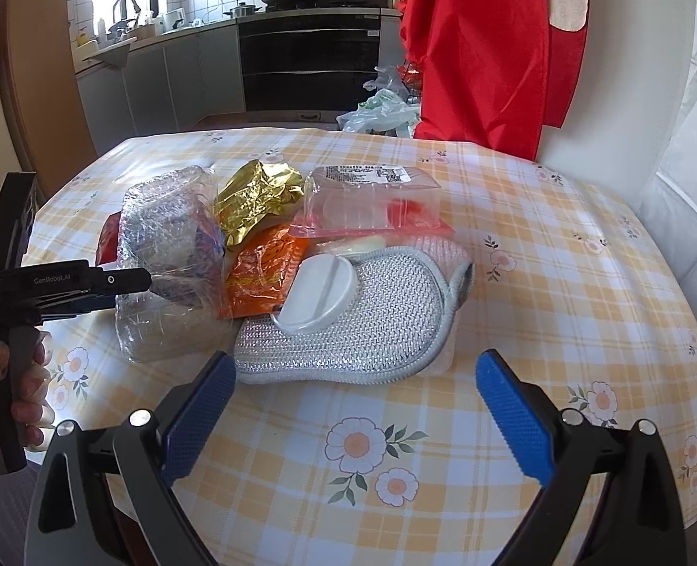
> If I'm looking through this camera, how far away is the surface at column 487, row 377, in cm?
It's 10.0 cm away.
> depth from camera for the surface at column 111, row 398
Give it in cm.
It's roughly 18.1 cm from the lens.
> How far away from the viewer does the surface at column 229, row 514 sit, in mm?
About 140 mm from the camera.
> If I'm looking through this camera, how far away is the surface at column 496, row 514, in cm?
13.8 cm, roughly.
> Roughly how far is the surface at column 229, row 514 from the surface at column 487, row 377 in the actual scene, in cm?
Estimated: 17.2 cm.
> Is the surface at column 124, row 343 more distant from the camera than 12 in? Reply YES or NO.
NO
